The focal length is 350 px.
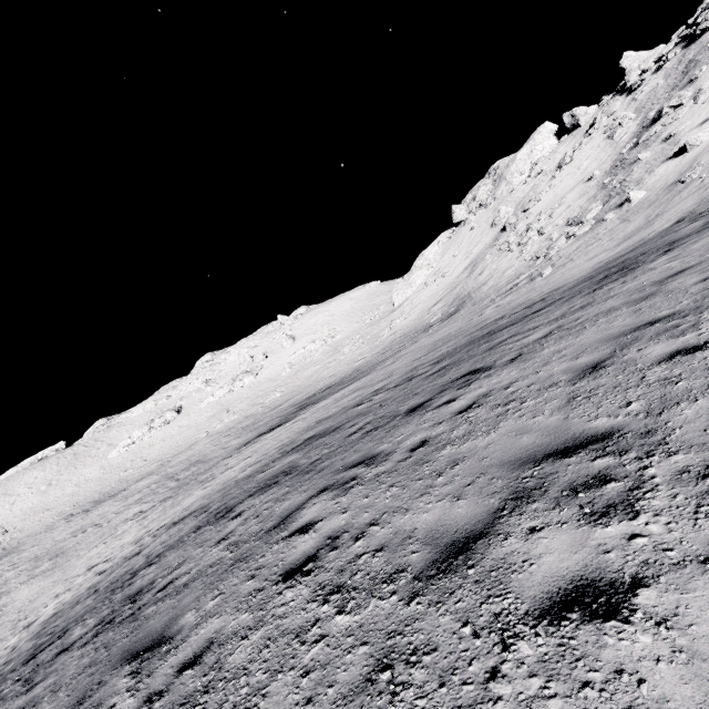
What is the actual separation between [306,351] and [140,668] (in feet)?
195

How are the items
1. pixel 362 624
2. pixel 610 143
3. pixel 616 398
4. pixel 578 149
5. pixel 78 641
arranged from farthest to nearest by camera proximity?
1. pixel 578 149
2. pixel 610 143
3. pixel 78 641
4. pixel 616 398
5. pixel 362 624

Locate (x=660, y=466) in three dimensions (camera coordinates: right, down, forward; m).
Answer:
(2.54, 0.93, 2.94)

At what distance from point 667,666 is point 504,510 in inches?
65.8

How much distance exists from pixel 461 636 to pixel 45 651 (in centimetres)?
1073

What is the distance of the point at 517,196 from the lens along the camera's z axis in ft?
152

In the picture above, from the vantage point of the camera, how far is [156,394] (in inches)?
3142

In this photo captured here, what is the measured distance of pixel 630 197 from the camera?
23.6m

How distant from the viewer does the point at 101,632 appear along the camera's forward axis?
6934mm

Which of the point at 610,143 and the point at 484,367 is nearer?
the point at 484,367

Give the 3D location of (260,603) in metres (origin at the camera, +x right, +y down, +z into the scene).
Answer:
(-1.09, 2.90, 4.14)

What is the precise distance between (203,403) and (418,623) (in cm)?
6796

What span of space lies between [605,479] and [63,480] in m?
74.1

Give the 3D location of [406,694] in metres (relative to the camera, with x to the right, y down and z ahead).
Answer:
(0.32, 2.10, 2.20)

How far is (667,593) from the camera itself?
2008 mm

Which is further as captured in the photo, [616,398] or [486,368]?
[486,368]

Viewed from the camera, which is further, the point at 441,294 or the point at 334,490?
the point at 441,294

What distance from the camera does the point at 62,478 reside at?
186 ft

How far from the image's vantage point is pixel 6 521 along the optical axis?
1949 inches

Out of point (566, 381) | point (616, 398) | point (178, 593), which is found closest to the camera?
point (616, 398)

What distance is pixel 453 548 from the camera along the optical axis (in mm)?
3240

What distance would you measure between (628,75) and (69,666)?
5469 cm

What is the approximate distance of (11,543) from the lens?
142 ft
